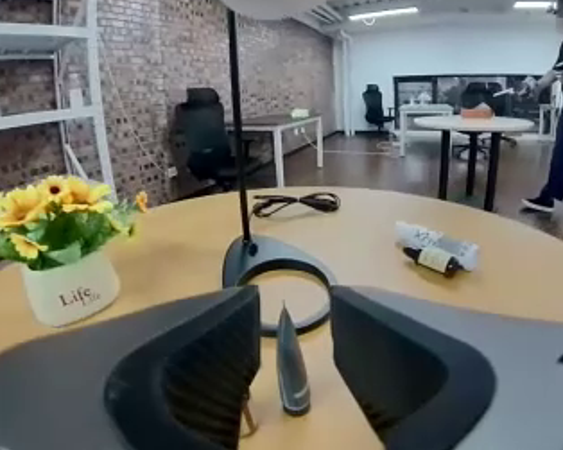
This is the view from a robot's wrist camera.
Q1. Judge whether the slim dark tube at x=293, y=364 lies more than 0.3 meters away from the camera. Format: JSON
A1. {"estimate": false}

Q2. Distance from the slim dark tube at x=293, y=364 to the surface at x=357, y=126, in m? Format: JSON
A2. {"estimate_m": 6.33}

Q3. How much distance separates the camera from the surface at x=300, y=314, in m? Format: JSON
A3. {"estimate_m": 0.34}

